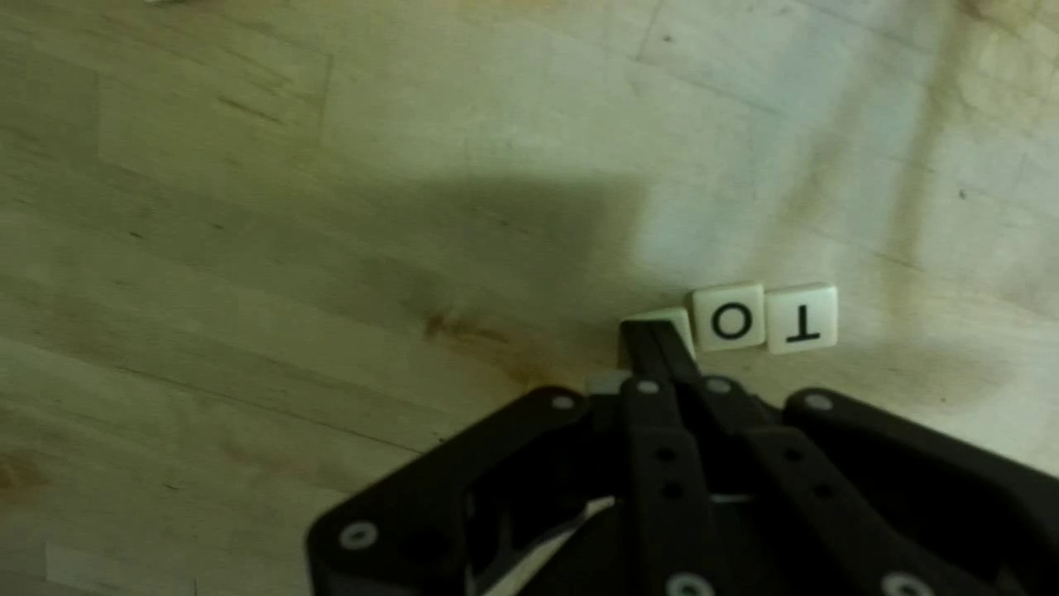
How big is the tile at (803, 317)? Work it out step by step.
Physical size ~ 1.9 cm
Endpoints: (767, 320), (836, 315)
Size in pixels = sqrt((836 - 767)**2 + (320 - 315)**2) = 69 px
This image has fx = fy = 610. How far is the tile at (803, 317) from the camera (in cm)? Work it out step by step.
Depth = focal length * physical size / size in pixels = 610 * 1.9 / 69 = 16.8 cm
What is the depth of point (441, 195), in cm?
16.1
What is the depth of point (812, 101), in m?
0.144
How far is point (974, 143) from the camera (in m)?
0.146
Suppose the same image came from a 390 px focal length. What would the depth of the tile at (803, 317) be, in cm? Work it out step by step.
Depth = focal length * physical size / size in pixels = 390 * 1.9 / 69 = 10.7 cm
